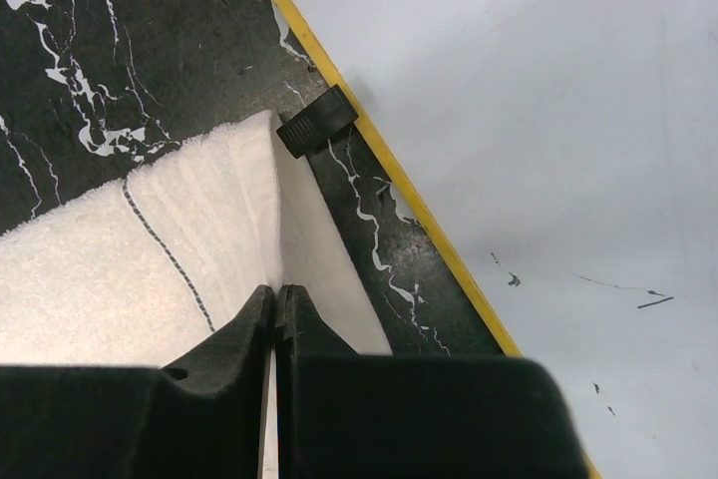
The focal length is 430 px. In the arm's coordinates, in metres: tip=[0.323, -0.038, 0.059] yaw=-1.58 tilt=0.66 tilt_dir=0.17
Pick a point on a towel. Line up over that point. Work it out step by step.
Towel: at (106, 286)
Where the gripper would land: (295, 258)
Error right in the picture ~ -0.091 m
Error up in the picture ~ -0.016 m
Picture right, in the arm's axes = (cos(yaw), sin(yaw)) = (cos(-1.58), sin(-1.58)) = (-0.009, -1.000)
Picture up, in the arm's axes = (-sin(yaw), cos(yaw)) = (1.000, -0.009)
Move = error right * picture right + error up * picture up = -0.091 * (-0.009, -1.000) + (-0.016) * (1.000, -0.009) = (-0.015, 0.091) m
New position = tip + move = (0.323, -0.038) + (-0.015, 0.091) = (0.308, 0.053) m
Length of the move = sqrt((-0.015)**2 + 0.091**2) = 0.092 m
Already lined up (within 0.02 m)? 0.092 >= 0.02, so no
